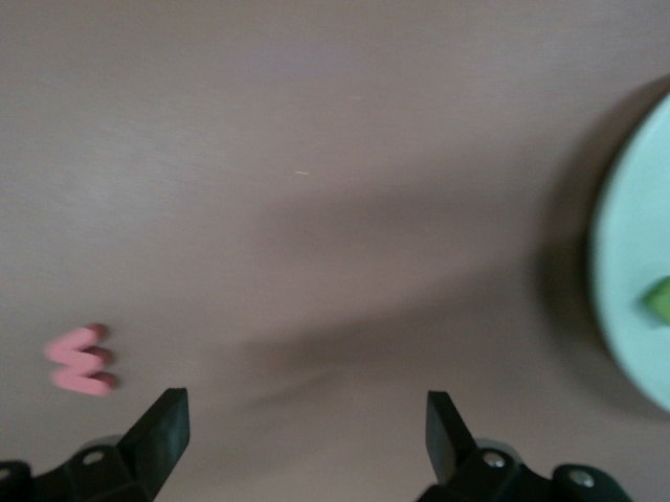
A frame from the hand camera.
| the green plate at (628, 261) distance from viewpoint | 20.7 centimetres |
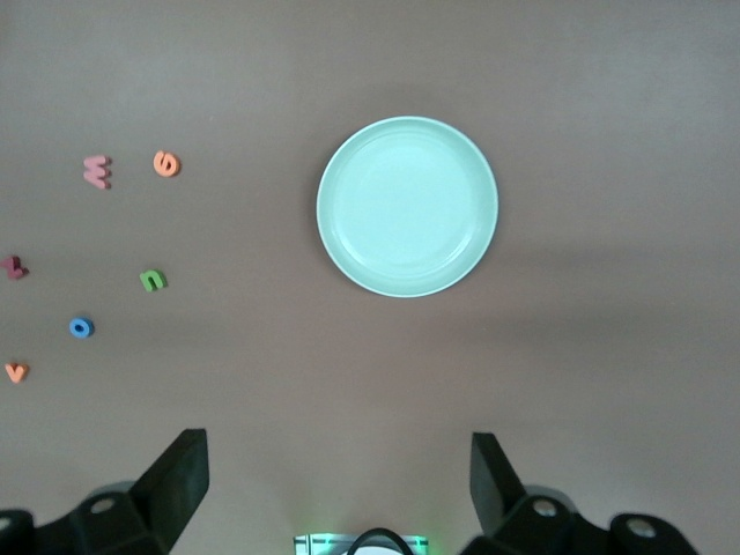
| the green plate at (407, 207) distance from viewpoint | 51.0 centimetres |
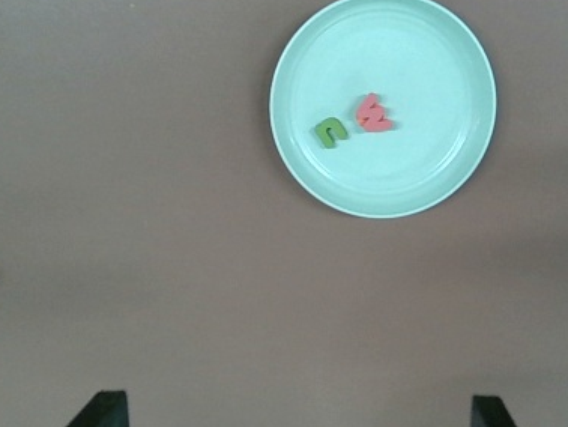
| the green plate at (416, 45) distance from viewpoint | 49.9 centimetres |
